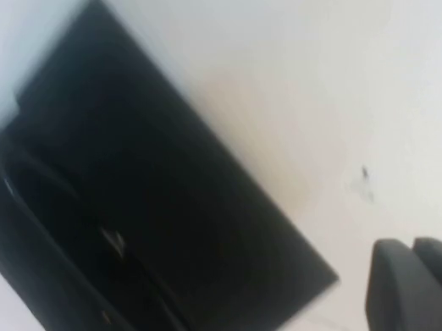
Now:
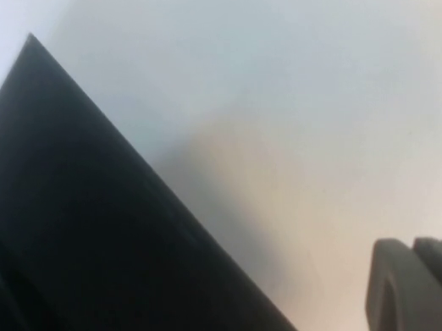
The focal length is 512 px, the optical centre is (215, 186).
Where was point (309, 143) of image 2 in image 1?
[288, 107]
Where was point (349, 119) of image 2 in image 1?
[317, 92]
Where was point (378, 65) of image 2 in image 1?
[340, 55]
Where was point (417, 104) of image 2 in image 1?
[364, 84]
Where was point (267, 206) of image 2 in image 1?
[255, 151]
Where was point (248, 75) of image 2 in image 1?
[248, 55]
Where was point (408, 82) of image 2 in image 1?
[360, 69]
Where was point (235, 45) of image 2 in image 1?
[240, 31]
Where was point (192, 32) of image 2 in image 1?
[208, 19]
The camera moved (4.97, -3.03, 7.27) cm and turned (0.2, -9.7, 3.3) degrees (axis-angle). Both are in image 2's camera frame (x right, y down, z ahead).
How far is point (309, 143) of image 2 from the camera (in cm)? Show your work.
Match in image 1: (288, 107)
Lens distortion: small
With the camera's turn undone = (288, 107) rotated by (-0.2, 9.7, -3.3) degrees = (375, 99)
Shift in x = 375 - 309 = 66 px
Pixels from centre = 375 - 215 = 160 px
Depth = (focal length * move right - pixels from centre * move ahead) / shift = (512 * 4.97 - 160 * 7.27) / 66 = (2544.64 - 1163.2) / 66 = 1381.44 / 66 = 20.9 cm
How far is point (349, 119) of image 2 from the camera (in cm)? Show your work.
Match in image 1: (317, 92)
Lens distortion: small
With the camera's turn undone = (317, 92) rotated by (-0.2, 9.7, -3.3) degrees = (405, 81)
Shift in x = 405 - 349 = 56 px
Pixels from centre = 405 - 215 = 190 px
Depth = (focal length * move right - pixels from centre * move ahead) / shift = (512 * 4.97 - 190 * 7.27) / 56 = (2544.64 - 1381.3) / 56 = 1163.34 / 56 = 20.8 cm
